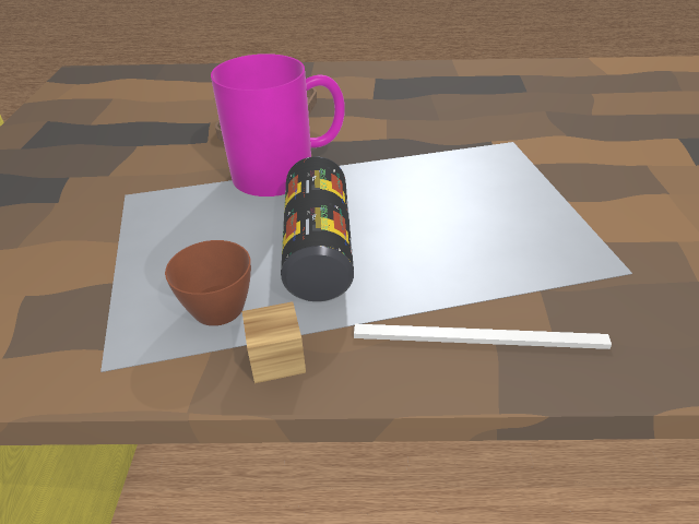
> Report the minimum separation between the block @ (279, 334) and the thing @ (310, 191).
approximately 0.03 m
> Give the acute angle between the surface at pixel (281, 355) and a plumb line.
approximately 0°
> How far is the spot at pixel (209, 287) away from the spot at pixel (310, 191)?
approximately 0.11 m
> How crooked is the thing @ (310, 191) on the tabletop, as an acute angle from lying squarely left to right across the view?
approximately 87°
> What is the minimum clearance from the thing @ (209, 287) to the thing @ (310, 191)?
approximately 0.02 m
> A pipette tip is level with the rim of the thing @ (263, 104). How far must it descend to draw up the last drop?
approximately 0.10 m
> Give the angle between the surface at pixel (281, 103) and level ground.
approximately 90°
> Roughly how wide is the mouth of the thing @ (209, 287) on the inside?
approximately 0.06 m
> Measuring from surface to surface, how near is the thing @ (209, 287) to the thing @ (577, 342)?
approximately 0.08 m
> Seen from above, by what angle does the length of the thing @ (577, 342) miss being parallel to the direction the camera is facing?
approximately 83°
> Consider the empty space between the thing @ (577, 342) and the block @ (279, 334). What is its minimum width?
approximately 0.04 m
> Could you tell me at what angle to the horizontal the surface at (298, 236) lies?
approximately 27°
